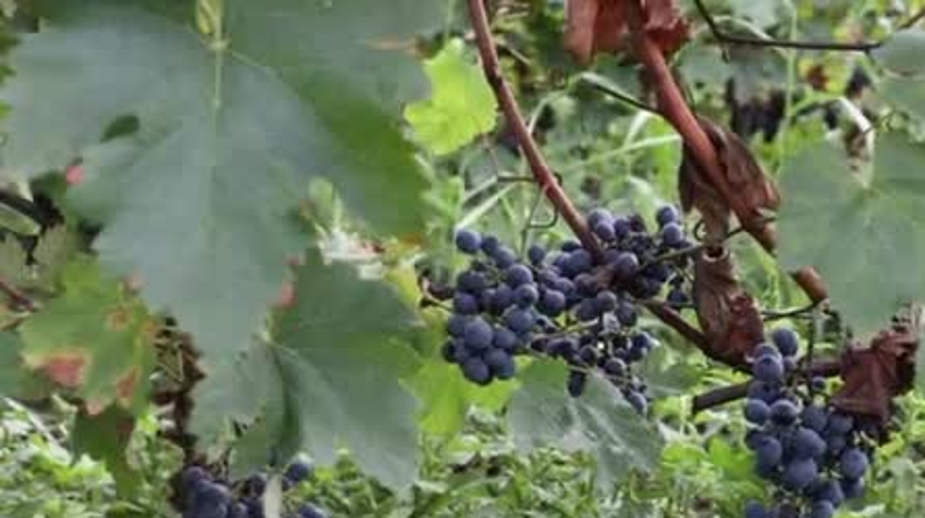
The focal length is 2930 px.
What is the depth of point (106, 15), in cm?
143.1
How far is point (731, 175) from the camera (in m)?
1.711
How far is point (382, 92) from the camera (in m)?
1.436
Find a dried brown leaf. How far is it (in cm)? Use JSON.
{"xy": [724, 309], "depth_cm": 176.1}
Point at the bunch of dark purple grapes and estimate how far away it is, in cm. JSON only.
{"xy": [797, 479], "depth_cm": 170.1}
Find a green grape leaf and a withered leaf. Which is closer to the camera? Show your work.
Green grape leaf: at (324, 380), depth ≈ 154.6 cm
Withered leaf: at (735, 177), depth ≈ 171.0 cm
Compare the depths: 154.6 < 171.0
Answer: green grape leaf
